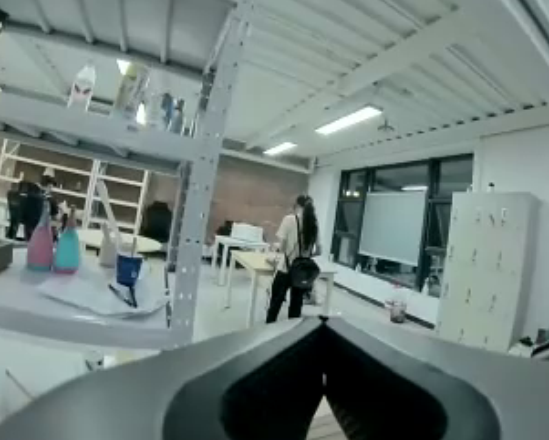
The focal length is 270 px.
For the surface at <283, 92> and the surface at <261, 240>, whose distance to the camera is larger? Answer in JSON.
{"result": "surface at <261, 240>"}

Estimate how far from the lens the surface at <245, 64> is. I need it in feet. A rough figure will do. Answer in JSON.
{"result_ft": 9}

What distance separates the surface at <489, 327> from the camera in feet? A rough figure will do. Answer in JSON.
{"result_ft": 7}

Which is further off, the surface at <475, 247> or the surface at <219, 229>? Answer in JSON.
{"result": "surface at <219, 229>"}

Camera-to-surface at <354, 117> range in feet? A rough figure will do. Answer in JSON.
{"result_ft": 9}

